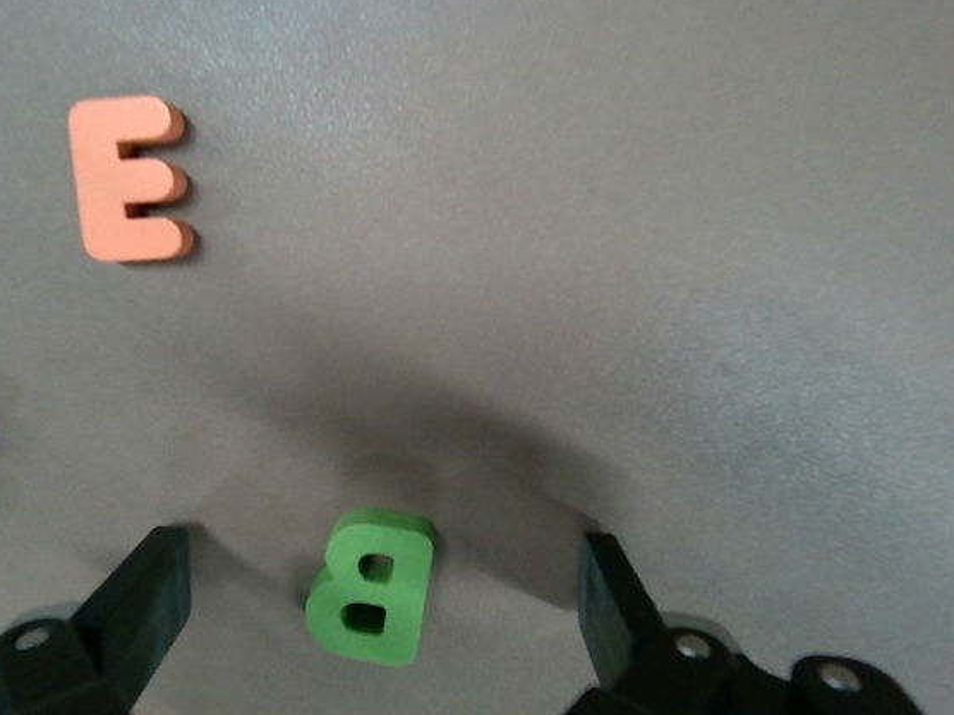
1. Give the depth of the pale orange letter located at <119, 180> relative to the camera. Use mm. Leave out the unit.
130
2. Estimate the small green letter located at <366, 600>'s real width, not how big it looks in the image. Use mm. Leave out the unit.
24
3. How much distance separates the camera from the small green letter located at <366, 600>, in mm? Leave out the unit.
142
